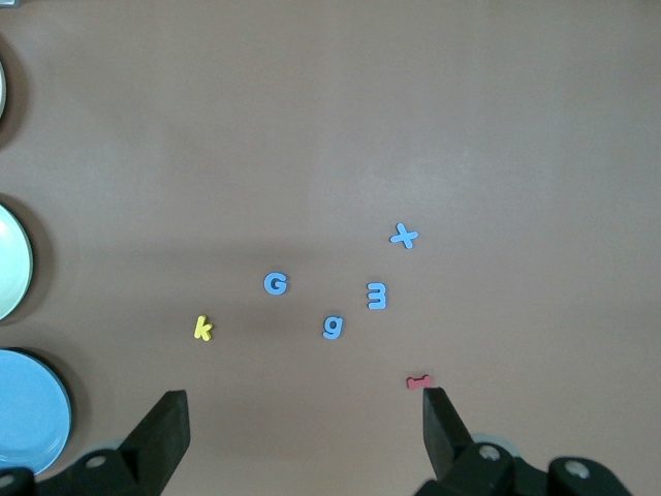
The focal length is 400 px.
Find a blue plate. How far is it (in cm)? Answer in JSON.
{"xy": [35, 410], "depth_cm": 58.7}
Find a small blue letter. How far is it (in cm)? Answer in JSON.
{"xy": [276, 281], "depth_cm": 56.3}
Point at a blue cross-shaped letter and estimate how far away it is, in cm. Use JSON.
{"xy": [405, 237], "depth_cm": 54.9}
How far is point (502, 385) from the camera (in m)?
0.570
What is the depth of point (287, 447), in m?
0.590
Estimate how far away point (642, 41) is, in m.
0.518
